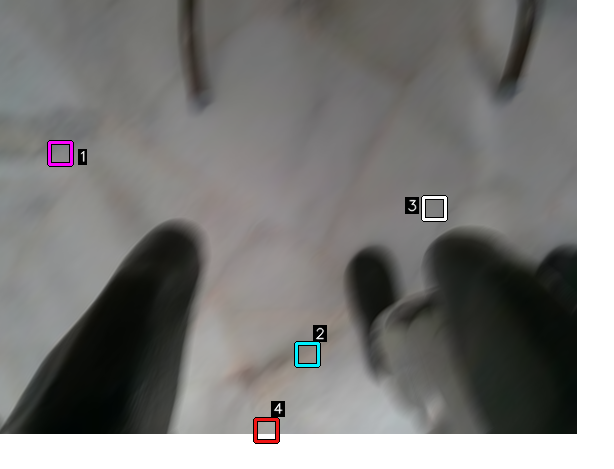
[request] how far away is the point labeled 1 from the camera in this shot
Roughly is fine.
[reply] 69 cm
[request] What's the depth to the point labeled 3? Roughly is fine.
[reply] 63 cm
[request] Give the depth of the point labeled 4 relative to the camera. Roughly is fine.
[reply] 63 cm
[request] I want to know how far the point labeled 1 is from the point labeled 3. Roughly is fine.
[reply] 61 cm
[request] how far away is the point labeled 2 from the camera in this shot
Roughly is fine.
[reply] 63 cm
